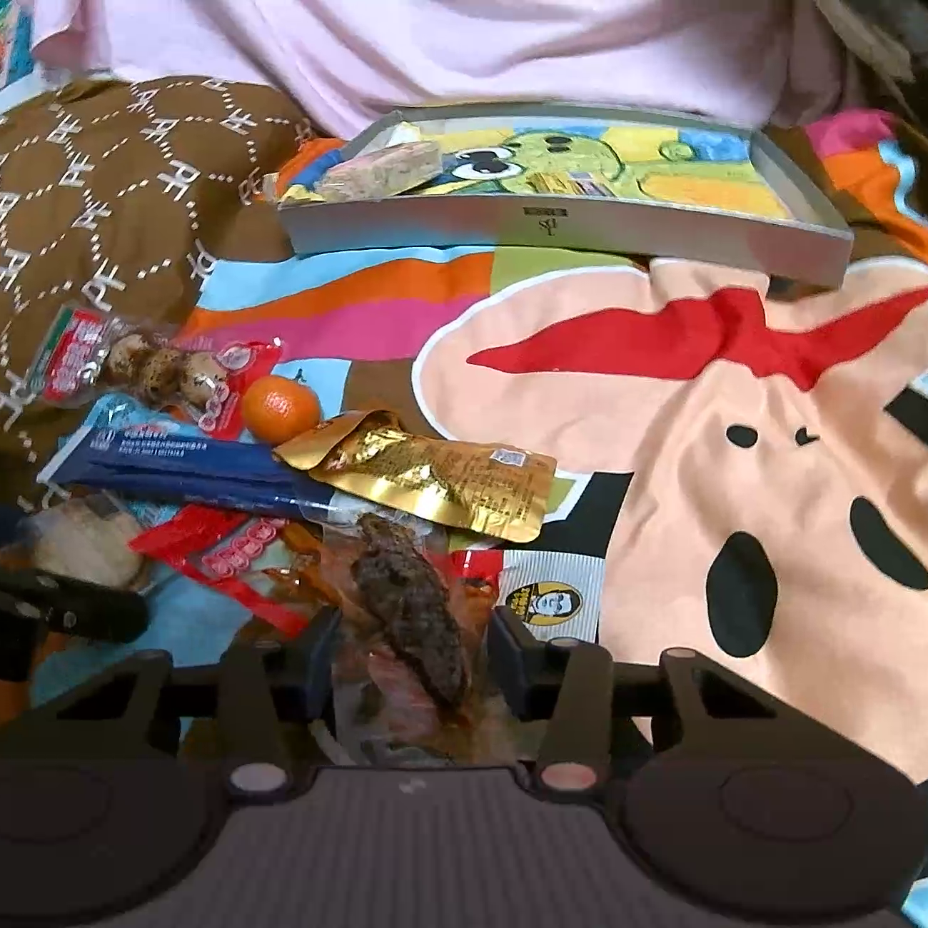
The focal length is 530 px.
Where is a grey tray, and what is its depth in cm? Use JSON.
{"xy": [809, 249], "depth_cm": 20.2}
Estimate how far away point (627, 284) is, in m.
0.24
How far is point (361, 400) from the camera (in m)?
0.24
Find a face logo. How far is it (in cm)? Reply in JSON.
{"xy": [789, 536], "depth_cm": 15.1}
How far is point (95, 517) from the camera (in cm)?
18.2
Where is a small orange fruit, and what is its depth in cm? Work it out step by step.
Location: (277, 407)
Opposite edges: (244, 424), (311, 390)
Size in the image = √((311 - 244)² + (424 - 390)²) = 75 px
Physical size ≈ 3.3 cm
Distance from the camera = focal length × physical size / size in the image = 530 × 3.3 / 75 = 23.3 cm
